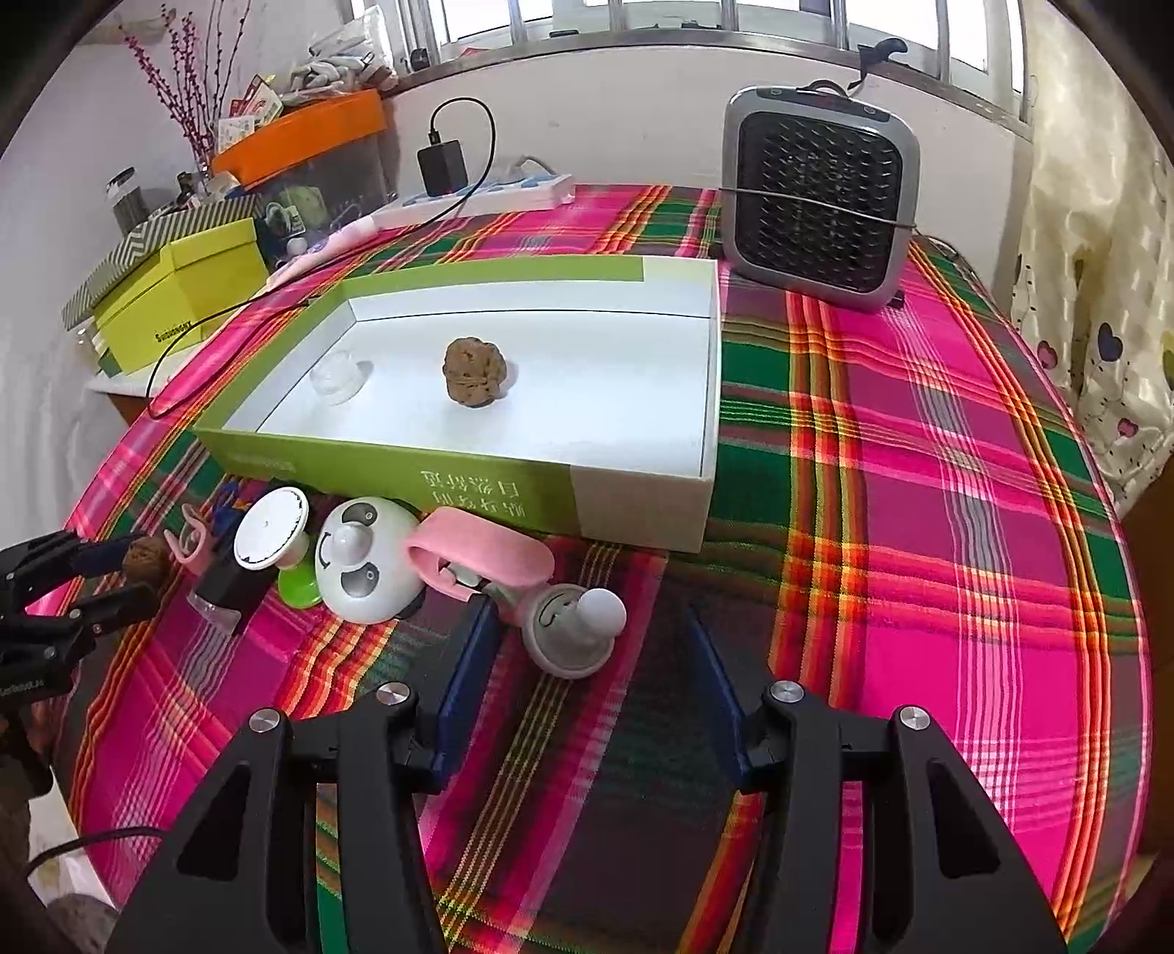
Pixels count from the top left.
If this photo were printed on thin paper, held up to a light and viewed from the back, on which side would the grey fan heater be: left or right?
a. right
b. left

b

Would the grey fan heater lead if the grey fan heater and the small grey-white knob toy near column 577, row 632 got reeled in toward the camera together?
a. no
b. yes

a

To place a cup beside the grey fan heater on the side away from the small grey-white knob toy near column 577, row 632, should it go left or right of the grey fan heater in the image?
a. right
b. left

a

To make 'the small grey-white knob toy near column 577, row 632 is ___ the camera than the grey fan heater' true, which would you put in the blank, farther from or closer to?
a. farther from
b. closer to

b

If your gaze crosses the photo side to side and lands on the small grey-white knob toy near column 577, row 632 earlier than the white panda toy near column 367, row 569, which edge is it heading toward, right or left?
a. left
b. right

a

